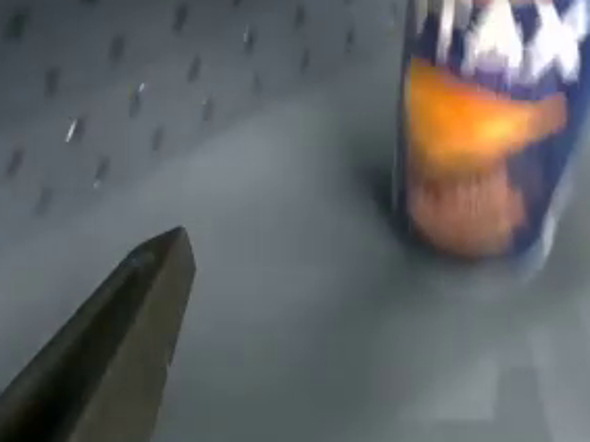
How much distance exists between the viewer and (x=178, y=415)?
0.252m

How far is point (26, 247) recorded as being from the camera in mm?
307

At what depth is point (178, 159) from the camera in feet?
1.065

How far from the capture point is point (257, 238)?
0.292 meters

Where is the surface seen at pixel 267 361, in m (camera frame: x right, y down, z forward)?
(-0.010, 0.053, 0.258)

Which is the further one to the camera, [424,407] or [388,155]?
[388,155]

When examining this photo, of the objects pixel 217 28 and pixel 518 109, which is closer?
pixel 518 109

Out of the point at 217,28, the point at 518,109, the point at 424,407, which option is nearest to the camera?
the point at 518,109

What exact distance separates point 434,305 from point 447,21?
123 mm

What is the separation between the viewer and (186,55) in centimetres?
30.0

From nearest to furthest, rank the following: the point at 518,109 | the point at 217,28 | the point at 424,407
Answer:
the point at 518,109 → the point at 424,407 → the point at 217,28

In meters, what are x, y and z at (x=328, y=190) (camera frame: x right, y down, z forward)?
(0.016, -0.013, 0.301)

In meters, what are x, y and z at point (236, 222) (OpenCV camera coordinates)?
(-0.023, 0.001, 0.299)

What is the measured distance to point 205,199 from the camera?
309mm

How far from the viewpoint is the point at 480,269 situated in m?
0.252

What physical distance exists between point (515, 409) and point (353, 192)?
4.62 inches

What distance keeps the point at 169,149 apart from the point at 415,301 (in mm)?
134

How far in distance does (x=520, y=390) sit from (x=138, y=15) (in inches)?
7.93

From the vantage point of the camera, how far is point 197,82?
31.0 centimetres

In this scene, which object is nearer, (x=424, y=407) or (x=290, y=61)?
(x=424, y=407)

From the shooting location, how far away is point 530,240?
0.240m

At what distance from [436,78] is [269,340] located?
0.124m

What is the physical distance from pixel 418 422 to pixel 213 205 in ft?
0.431
